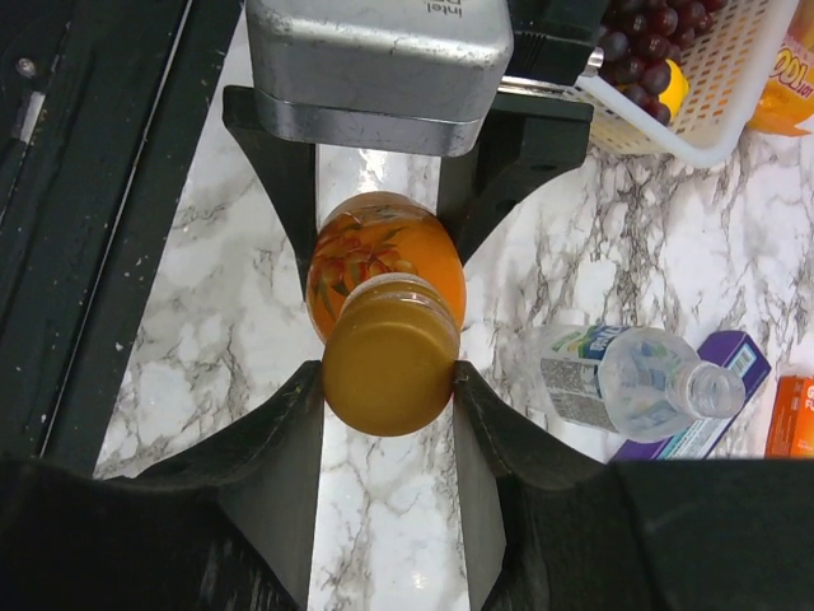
Prompt: For my lab report, what is the width of the bottle at (631, 382)? Roughly is fine.
Response: 7 centimeters

Prompt: How long would the bottle at (631, 382) be if I held it up to a ruler? Roughly is fine.
Response: 13 centimeters

Prompt: Could you estimate how far the purple box is from the camera? Roughly is fine.
Response: 47 centimeters

Prompt: how far away is the bottle at (631, 382) from the camera in this shot
Roughly is fine.
Response: 29 centimeters

